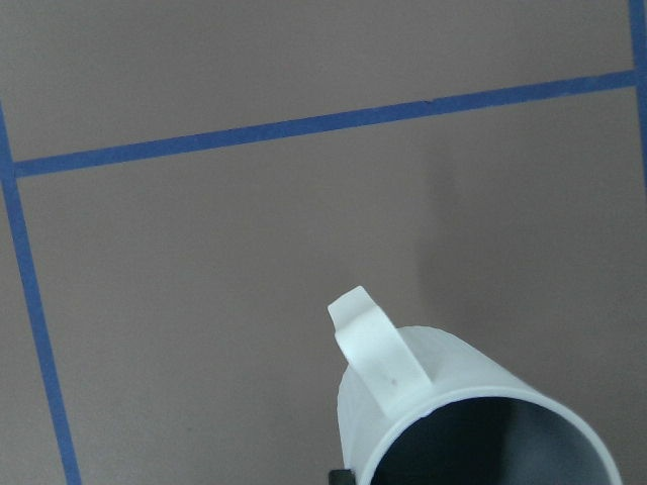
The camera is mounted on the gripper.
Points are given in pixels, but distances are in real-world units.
What's the length of the vector from pixel (63, 368) to pixel (433, 112)?

28.9 centimetres

Can you measure pixel (388, 56) to pixel (73, 189)?

21.3 centimetres

How far is pixel (73, 189) from me, looking through this camera?

29.5 centimetres

What's the distance to pixel (433, 112) from the camera position?

29.2 centimetres

What's the camera depth reading for pixel (100, 210)?

29.7 centimetres

In this picture, how far from the camera is pixel (531, 116)?

29.2 centimetres

